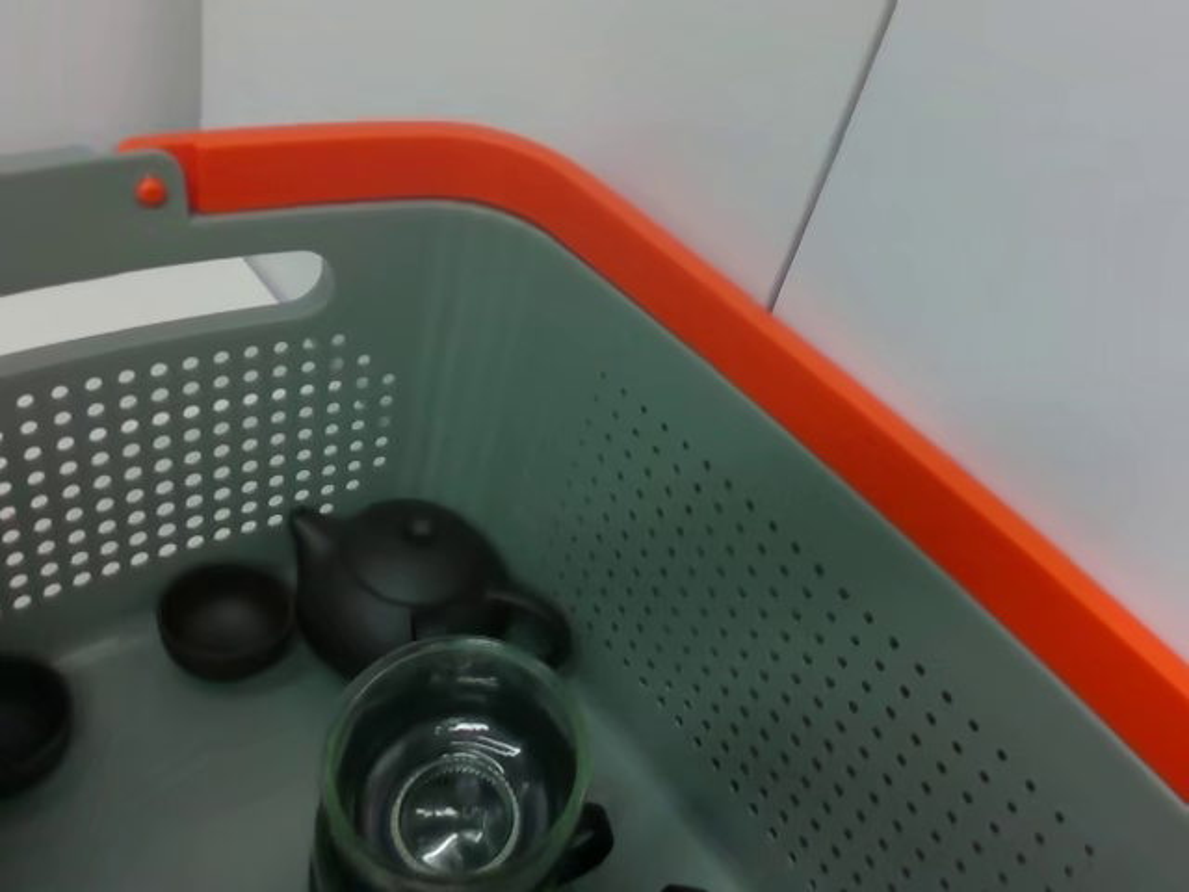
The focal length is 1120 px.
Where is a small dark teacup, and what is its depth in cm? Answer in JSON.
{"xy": [227, 617], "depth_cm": 43.7}
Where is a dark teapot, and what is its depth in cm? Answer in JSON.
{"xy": [415, 580], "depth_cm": 42.5}
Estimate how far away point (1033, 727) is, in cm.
30.3
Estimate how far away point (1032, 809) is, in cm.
31.1
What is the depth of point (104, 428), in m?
0.376
